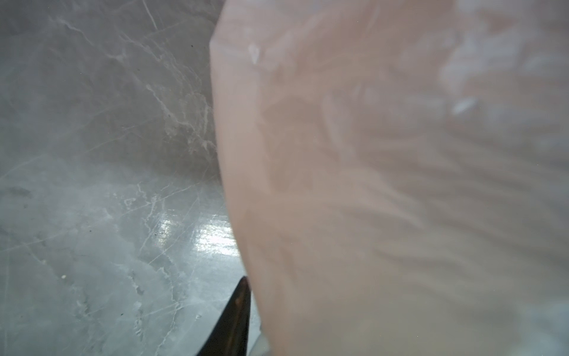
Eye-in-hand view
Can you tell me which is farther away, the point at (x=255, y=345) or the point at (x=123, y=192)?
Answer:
point at (x=255, y=345)
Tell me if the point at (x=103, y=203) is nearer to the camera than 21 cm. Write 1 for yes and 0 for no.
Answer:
1
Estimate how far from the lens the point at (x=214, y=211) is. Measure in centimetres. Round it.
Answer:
17
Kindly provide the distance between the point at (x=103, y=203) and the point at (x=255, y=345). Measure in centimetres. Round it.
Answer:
18
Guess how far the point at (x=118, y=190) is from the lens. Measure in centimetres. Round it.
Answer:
15
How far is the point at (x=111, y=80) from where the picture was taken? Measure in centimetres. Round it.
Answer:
14
